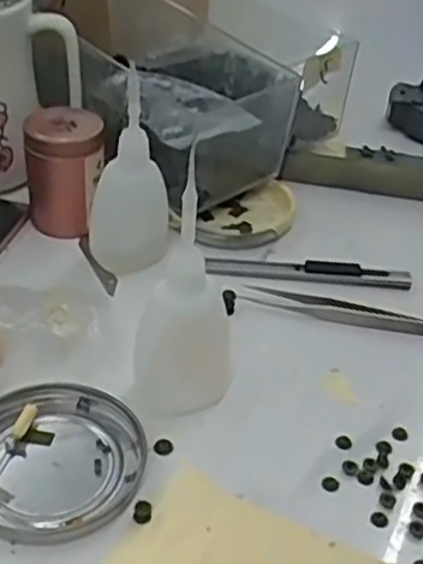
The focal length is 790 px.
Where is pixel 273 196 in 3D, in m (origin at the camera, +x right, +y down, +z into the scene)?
(0.041, -0.056, 0.519)

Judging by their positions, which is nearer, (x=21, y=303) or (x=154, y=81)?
(x=21, y=303)

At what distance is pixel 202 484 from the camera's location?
334mm

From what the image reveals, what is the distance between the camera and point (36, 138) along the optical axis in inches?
17.44

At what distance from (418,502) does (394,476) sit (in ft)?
0.048

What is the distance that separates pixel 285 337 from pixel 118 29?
0.328 m

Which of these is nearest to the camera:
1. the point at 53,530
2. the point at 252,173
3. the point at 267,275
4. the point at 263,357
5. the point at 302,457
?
the point at 53,530

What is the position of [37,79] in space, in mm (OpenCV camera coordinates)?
(-110, -128, 504)

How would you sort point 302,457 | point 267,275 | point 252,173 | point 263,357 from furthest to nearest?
point 252,173, point 267,275, point 263,357, point 302,457

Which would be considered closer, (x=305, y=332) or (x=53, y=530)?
(x=53, y=530)

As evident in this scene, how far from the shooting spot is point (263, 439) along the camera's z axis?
1.171 feet

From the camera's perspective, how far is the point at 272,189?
20.68 inches

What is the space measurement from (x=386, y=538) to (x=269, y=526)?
48 millimetres

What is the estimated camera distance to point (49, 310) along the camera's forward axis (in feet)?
1.293

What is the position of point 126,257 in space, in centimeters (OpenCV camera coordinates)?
(-4.8, -1.4, 44.9)

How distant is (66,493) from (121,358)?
7.4cm

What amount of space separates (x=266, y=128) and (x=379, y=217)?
9.8cm

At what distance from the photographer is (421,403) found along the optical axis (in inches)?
15.26

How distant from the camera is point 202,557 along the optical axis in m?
0.310

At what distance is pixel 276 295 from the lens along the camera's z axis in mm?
437

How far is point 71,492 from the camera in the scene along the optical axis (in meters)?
0.328

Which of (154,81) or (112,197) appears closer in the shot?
(112,197)

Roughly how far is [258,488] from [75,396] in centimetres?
9.5
